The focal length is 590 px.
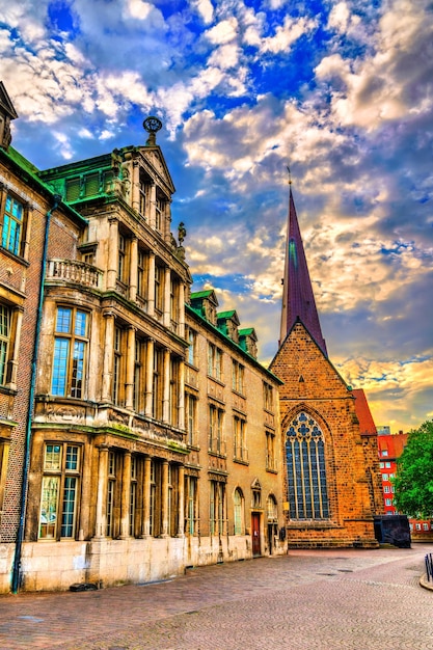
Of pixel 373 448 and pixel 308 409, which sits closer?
pixel 308 409

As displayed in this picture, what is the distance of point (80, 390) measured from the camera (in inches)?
736

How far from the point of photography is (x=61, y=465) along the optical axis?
17484 millimetres

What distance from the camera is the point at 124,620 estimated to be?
1127cm

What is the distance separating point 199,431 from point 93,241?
1204 cm

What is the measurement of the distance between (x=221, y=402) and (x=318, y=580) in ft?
43.1

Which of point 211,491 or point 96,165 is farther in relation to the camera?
point 211,491

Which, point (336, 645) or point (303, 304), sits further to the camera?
point (303, 304)

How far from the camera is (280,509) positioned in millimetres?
39625

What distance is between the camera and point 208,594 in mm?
15875

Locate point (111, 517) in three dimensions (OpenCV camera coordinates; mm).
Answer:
(-3336, 6127, 18812)

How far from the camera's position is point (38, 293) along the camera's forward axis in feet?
60.1

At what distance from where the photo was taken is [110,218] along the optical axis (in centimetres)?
2089

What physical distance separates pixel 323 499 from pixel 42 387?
3801cm

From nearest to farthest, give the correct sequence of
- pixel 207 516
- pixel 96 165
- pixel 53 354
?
1. pixel 53 354
2. pixel 96 165
3. pixel 207 516

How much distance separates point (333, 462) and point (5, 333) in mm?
39800

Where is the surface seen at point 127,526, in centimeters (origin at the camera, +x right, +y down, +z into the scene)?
(-289, 654, 1916)

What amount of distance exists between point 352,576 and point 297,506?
29068mm

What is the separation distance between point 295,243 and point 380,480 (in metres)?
30.2

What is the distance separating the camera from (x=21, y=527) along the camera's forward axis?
636 inches

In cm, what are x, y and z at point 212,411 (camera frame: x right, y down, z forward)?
(-22, 457, 3117)

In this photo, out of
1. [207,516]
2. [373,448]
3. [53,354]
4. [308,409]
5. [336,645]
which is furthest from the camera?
[373,448]

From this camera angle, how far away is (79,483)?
701 inches
